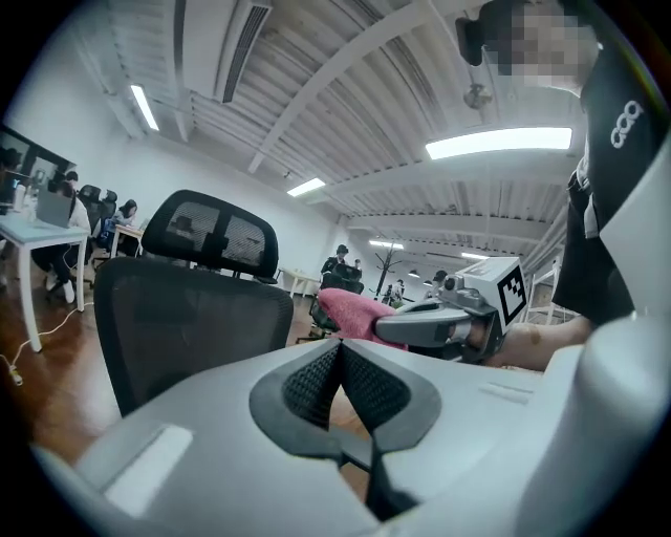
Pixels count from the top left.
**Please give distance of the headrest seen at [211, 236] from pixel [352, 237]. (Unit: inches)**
Best guess: 190.6 inches.

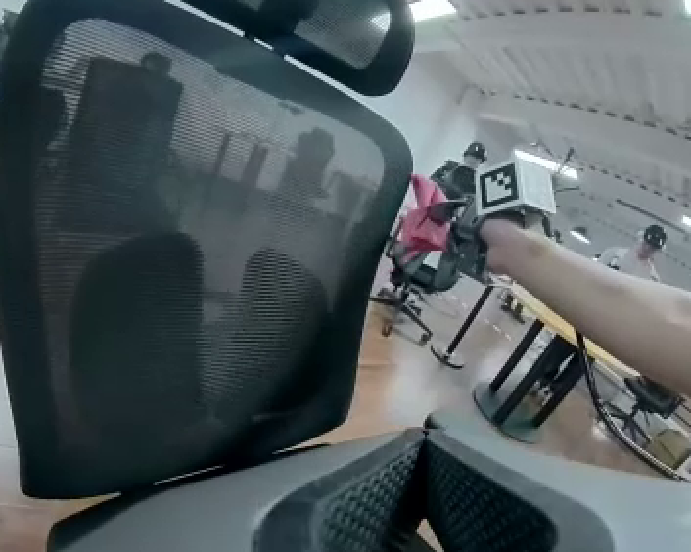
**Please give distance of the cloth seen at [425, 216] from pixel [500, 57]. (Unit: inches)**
Best guess: 150.1 inches.

